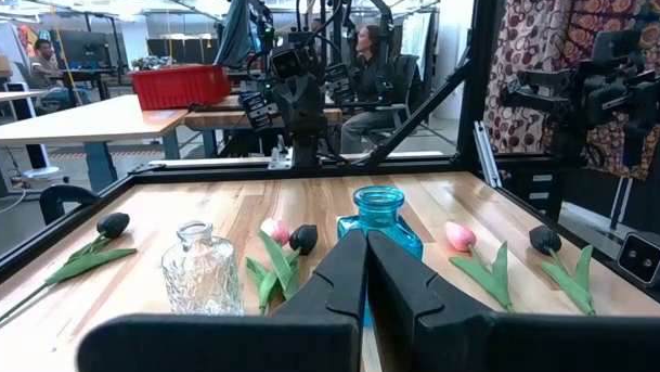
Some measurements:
Distance to the spot at pixel (50,76) exceeds distance to the spot at pixel (69,172) by how much?
Answer: 0.795 m
Estimate depth: the spot at pixel (465,119).
Answer: 0.745 m
the depth at the spot at pixel (454,243)?
Answer: 0.458 m
Depth to the spot at pixel (478,180), please.
Answer: 0.719 m
Estimate the distance from the camera to the spot at pixel (326,298).
Answer: 0.064 m
Tell me the distance between the spot at pixel (69,172) and the spot at pixel (465,119).
Answer: 3.806 m
The spot at pixel (63,194) is how far from the camera?
Answer: 0.596 m
Could you work out the distance between the spot at pixel (454,243) and the spot at pixel (326,298)?
Answer: 0.431 m
